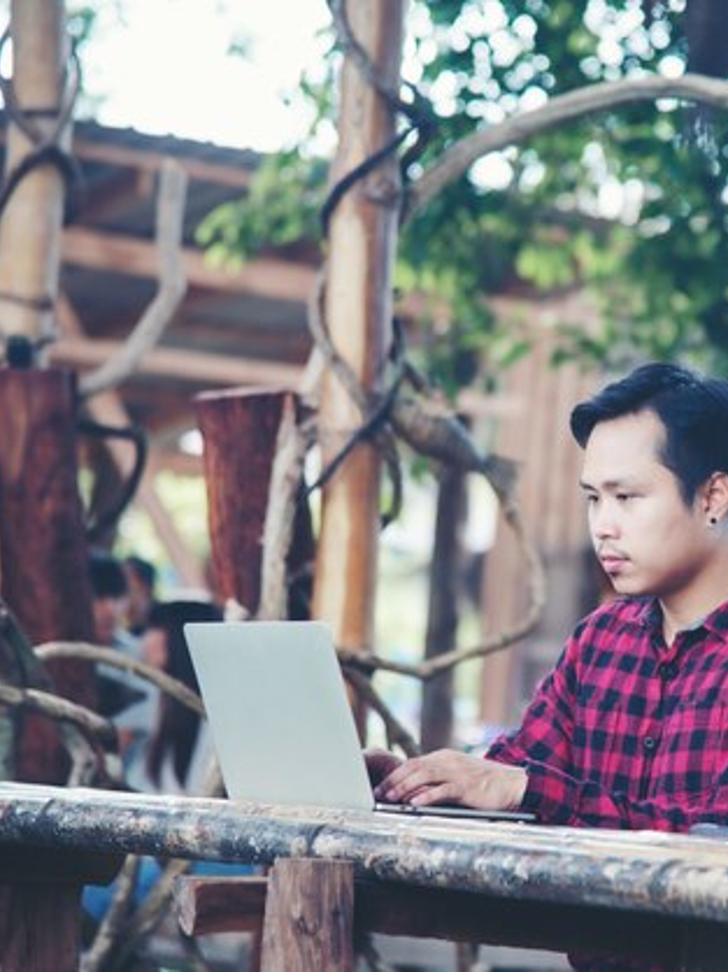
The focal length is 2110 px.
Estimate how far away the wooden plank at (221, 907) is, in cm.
294.7
